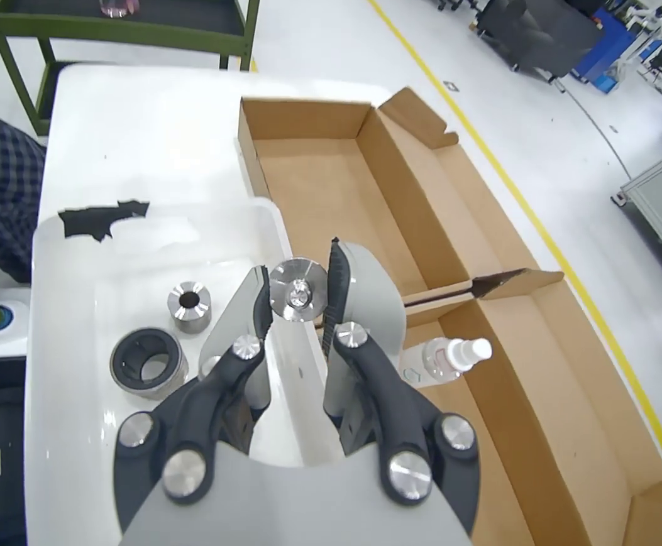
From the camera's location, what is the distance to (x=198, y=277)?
327 mm

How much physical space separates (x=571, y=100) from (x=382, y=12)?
1970 millimetres

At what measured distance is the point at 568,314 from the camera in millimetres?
468

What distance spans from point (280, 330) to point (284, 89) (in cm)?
44.7

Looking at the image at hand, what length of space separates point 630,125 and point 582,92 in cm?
65.6

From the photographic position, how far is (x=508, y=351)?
1.112 feet

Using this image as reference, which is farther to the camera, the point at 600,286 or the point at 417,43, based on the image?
the point at 417,43

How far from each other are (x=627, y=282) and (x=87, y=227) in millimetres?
2374

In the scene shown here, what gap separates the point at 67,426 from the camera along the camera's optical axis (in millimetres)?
221

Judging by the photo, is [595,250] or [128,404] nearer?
[128,404]

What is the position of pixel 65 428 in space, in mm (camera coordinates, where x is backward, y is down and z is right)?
(-216, 124, -211)

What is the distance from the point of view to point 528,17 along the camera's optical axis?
2363 mm

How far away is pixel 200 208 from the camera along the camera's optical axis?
26.1cm

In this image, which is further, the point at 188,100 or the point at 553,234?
the point at 553,234

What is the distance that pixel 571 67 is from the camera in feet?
8.696

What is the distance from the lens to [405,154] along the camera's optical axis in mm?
442

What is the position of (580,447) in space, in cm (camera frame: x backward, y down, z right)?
(-34.3, 20.3, 29.0)

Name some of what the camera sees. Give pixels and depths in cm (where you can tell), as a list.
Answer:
- small white spray bottle [449,355]: 25.3 cm
- clear plastic tray [68,251]
- black ring bearing [145,363]
